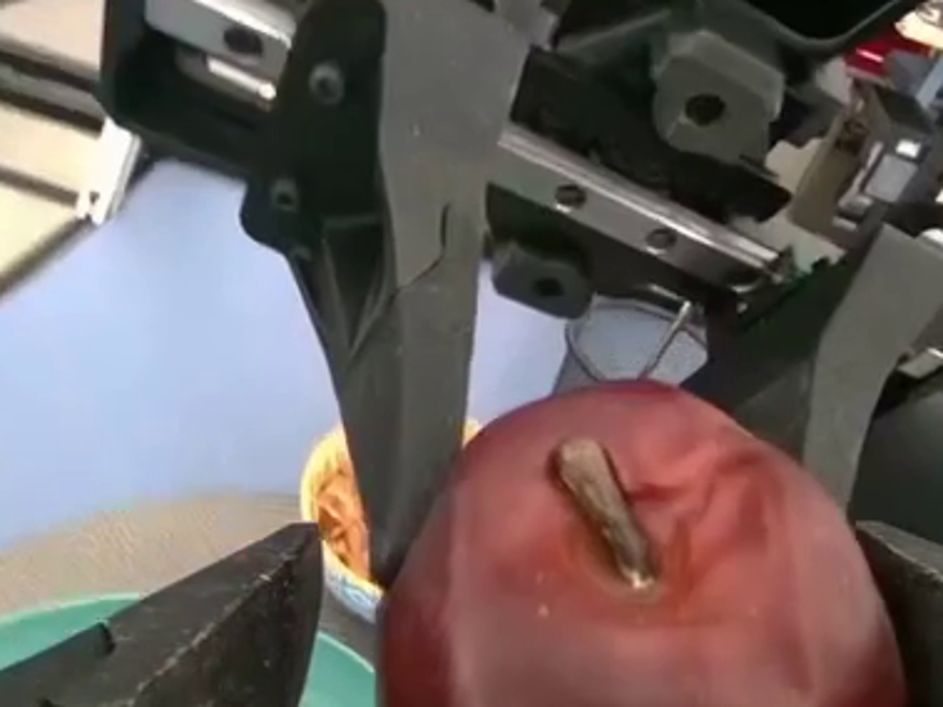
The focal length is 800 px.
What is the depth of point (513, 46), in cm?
11.9
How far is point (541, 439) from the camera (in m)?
0.095
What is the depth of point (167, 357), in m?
0.477
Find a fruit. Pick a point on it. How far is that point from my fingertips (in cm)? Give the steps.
Where the fingertips would meet: at (579, 551), depth ≈ 10.9 cm
Fruit: at (643, 688), depth ≈ 7.6 cm
Forward = object depth − fingertip depth = 7.6 − 10.9 = -3.3 cm
Right of the fingertips ≈ 0.3 cm
Down from the fingertips ≈ 0.7 cm
Total distance = √(forward² + right² + down²) = √((-3.3)² + 0.3² + 0.7²) = 3.4 cm
